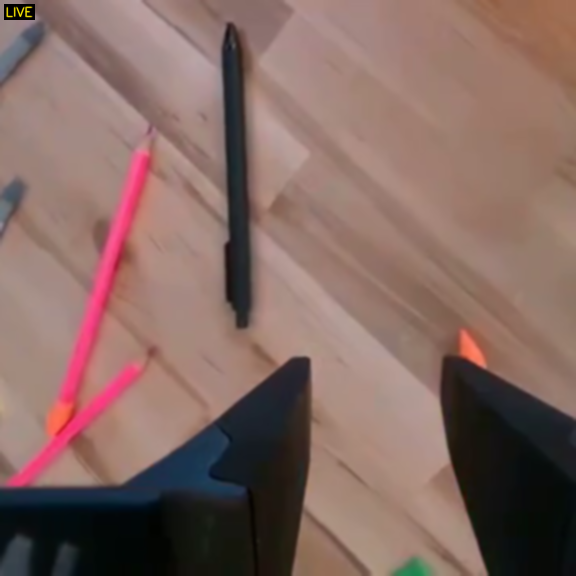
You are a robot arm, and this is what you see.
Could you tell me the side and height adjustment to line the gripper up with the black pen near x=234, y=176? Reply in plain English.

About 60 mm left and 18 mm up.

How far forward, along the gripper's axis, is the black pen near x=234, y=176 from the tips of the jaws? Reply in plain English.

The black pen near x=234, y=176: 160 mm.

